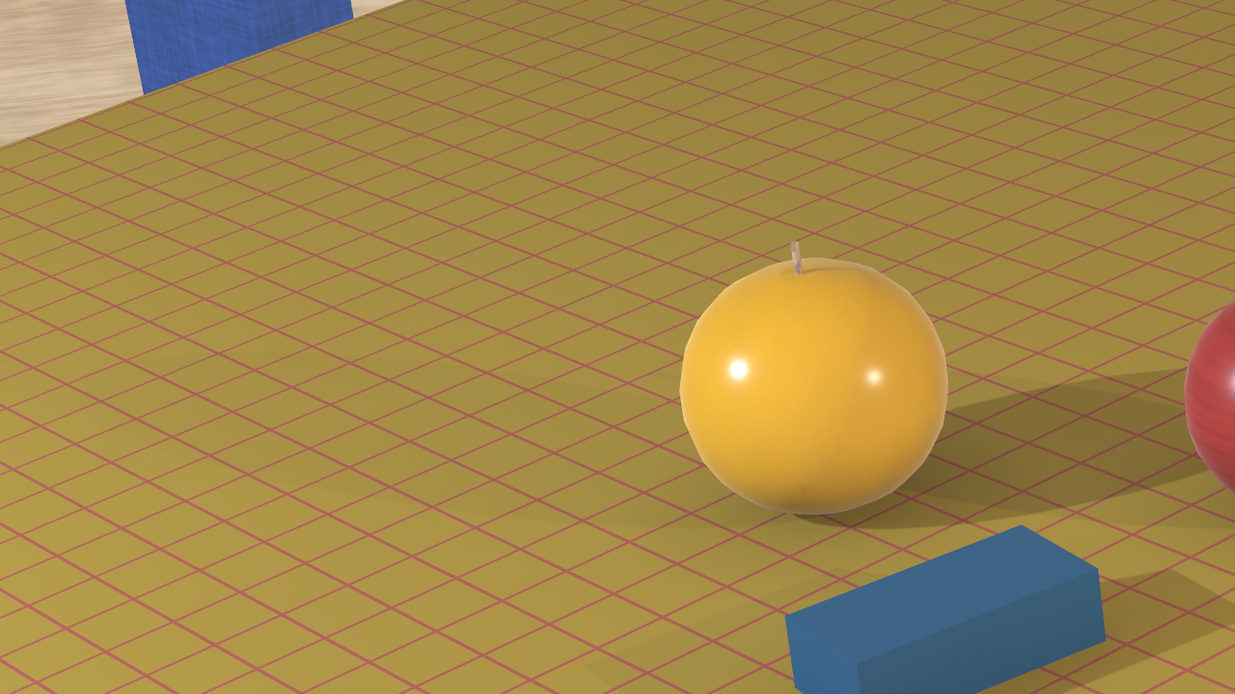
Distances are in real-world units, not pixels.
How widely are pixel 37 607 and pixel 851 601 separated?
0.933 feet

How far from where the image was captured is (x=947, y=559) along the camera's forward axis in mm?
1189

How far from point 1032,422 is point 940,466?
0.04 metres

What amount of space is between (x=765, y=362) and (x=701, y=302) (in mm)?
216

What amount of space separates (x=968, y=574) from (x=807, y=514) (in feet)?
0.34

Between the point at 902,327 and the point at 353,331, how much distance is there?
0.954 feet

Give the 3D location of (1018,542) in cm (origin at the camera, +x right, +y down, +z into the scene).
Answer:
(11.8, 5.7, 119.3)

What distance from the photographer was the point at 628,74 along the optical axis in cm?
169.1

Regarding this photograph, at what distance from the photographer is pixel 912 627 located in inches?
45.39

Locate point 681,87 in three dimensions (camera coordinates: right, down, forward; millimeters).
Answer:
(26, -107, 1668)

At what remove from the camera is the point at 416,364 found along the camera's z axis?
144.0cm

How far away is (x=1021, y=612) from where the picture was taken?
1161 mm

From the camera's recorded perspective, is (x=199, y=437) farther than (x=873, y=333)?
Yes

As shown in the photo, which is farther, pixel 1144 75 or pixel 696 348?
pixel 1144 75

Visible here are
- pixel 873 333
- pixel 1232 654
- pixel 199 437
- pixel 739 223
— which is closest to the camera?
pixel 1232 654

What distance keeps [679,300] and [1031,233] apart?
130 millimetres

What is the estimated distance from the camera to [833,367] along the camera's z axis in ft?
4.06

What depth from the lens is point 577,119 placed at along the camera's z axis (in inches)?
64.98

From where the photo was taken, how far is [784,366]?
1239 millimetres

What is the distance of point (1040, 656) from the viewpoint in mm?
1169

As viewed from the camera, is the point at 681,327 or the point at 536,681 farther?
the point at 681,327

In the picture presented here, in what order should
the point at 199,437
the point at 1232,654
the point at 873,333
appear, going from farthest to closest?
the point at 199,437
the point at 873,333
the point at 1232,654

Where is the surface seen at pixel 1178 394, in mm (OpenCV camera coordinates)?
(183, 16, 1327)
